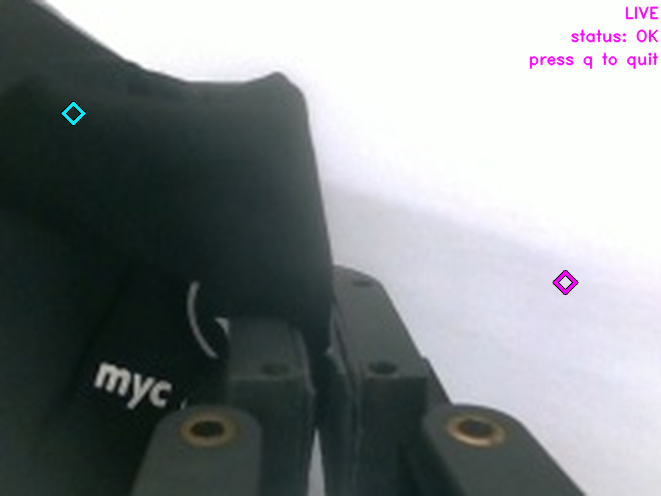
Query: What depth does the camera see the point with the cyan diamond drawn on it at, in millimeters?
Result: 149
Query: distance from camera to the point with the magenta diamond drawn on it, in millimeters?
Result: 176
